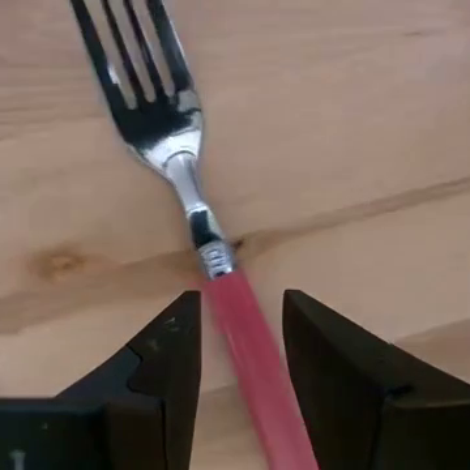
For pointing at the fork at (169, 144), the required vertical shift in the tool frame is up.
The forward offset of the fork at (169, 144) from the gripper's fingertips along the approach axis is 4.8 cm.
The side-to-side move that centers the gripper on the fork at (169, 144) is 2.1 cm left.
